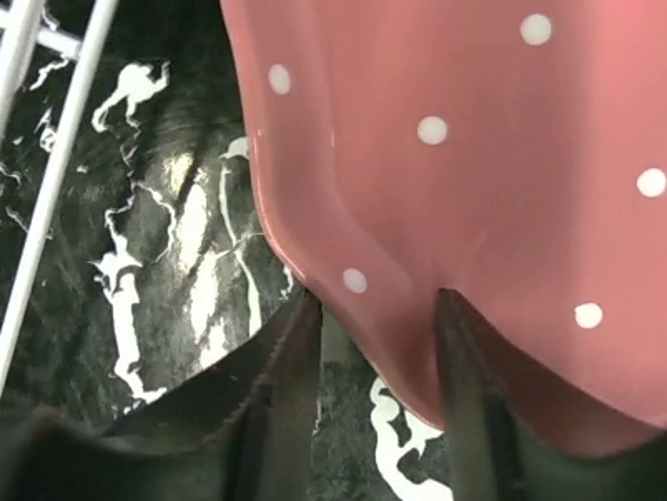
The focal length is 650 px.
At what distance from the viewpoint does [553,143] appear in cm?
13.9

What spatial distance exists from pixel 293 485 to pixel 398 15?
95 mm

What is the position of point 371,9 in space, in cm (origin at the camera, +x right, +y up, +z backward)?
(0.8, 5.2, -13.7)

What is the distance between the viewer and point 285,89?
0.136 m

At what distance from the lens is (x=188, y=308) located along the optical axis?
172 mm

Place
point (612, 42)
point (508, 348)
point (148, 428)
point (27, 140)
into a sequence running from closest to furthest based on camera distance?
point (148, 428)
point (508, 348)
point (612, 42)
point (27, 140)

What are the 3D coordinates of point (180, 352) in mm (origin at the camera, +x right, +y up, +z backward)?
(-40, -26, -175)

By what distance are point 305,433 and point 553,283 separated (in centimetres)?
6.7

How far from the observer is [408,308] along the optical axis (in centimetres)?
14.8

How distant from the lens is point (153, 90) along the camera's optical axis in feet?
0.524

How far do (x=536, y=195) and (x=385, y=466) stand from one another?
0.271ft

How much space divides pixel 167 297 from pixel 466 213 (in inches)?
3.15

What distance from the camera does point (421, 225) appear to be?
14.7 centimetres

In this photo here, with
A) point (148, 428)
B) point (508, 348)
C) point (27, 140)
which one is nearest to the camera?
point (148, 428)

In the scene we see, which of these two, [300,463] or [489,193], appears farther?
[489,193]

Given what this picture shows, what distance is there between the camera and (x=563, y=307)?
14.7 centimetres

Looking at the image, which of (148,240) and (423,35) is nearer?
(423,35)

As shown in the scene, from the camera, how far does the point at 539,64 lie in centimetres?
13.5

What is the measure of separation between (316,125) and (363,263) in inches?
1.26

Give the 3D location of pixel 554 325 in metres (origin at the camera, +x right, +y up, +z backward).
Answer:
(0.051, -0.017, -0.148)

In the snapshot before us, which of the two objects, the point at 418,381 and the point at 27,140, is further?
the point at 27,140

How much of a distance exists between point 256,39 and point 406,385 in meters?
0.080

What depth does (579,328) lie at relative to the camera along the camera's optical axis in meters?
0.148
